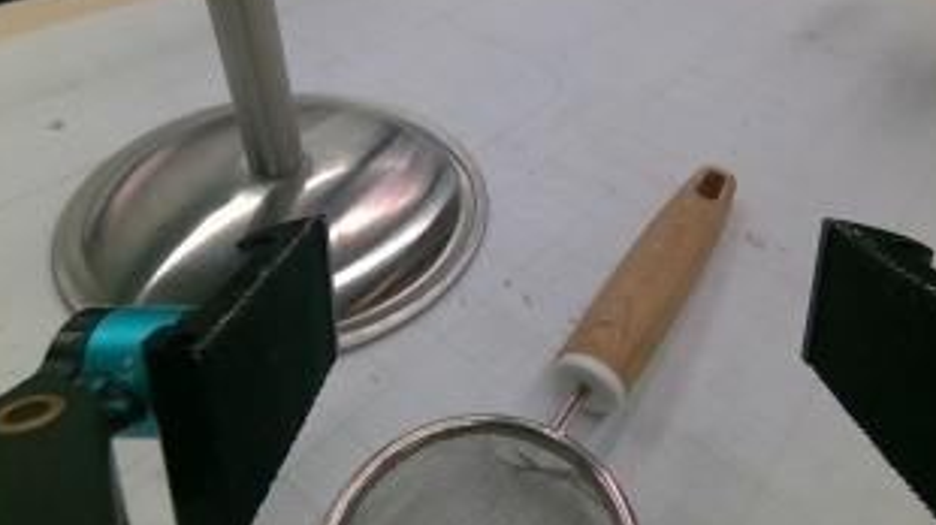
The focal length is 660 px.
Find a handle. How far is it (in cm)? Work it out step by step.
Position in the image: (629, 318)
Edges: (621, 265), (681, 305)
Size in pixels = sqrt((681 - 621)^2 + (305 - 265)^2) = 72 px
Real size: about 2.2 cm
Depth = focal length * real size / size in pixels = 660 * 2.2 / 72 = 20.2 cm
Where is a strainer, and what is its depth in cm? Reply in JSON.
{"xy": [481, 502], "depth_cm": 16.4}
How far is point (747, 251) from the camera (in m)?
0.240
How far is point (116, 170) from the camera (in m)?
0.246
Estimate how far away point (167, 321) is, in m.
0.078
